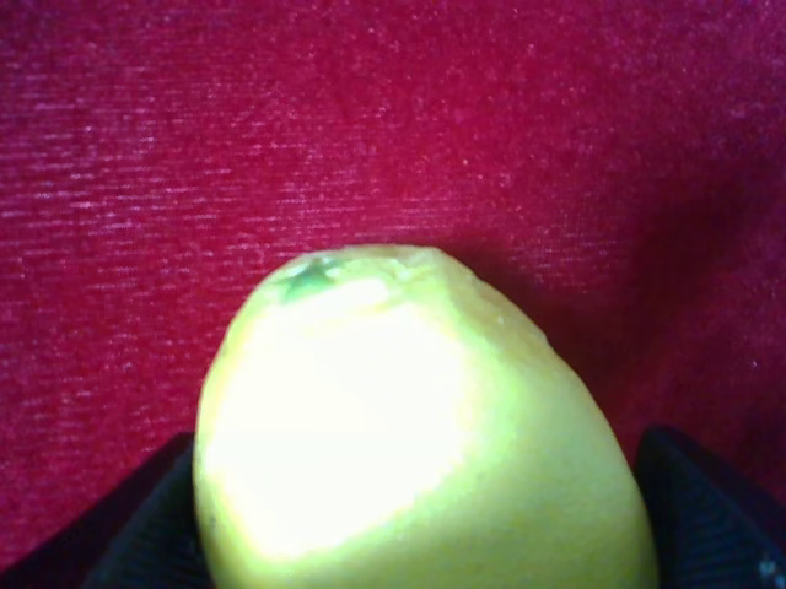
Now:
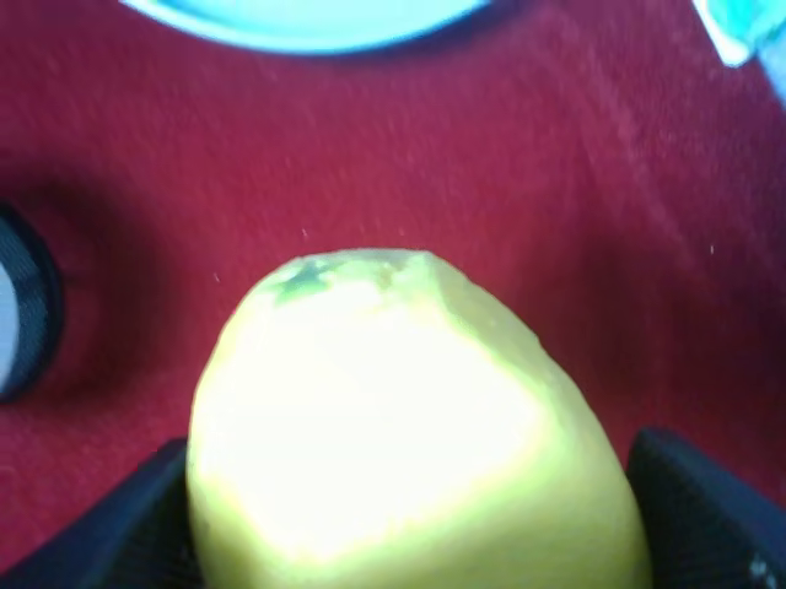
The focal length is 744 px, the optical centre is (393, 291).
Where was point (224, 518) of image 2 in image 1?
moved
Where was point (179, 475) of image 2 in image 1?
on the gripper
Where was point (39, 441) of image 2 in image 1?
out of view
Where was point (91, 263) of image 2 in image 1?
out of view
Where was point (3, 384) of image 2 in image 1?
out of view
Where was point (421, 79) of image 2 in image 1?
out of view
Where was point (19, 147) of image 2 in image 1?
out of view
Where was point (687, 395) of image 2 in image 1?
out of view
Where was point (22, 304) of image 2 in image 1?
out of view
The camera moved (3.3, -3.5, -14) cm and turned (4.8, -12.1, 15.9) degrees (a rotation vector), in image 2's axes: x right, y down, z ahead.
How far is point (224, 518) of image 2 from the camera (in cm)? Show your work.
In image 1: it moved, so can't triangulate
Estimated depth ≈ 9.1 cm
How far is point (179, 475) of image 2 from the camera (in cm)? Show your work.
In image 1: it moves with the camera, so can't triangulate
Estimated depth ≈ 10.0 cm
